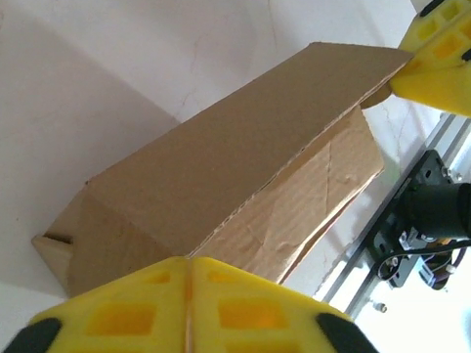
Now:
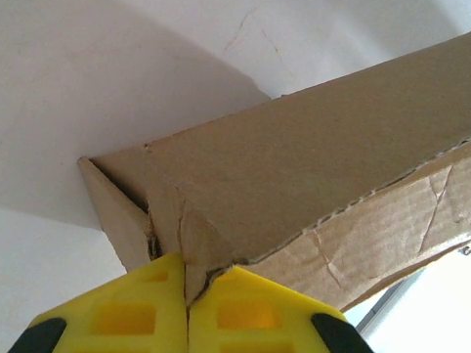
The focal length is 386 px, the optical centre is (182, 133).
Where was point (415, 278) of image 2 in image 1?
hidden
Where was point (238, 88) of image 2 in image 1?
hidden
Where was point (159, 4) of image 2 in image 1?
[114, 81]
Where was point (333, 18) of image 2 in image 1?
hidden
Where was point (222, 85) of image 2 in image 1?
hidden
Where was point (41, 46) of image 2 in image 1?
[8, 110]
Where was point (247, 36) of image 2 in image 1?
[188, 112]
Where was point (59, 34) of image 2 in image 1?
[25, 101]
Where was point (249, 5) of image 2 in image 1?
[190, 87]
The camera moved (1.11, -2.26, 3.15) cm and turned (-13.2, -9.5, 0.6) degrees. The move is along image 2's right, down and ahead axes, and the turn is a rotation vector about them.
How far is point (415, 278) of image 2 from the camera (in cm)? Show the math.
Same point in image 1: hidden, so can't triangulate
Depth by eye ≈ 34.9 cm
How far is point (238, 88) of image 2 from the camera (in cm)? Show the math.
Same point in image 1: hidden, so can't triangulate
Depth by eye ≈ 28.2 cm
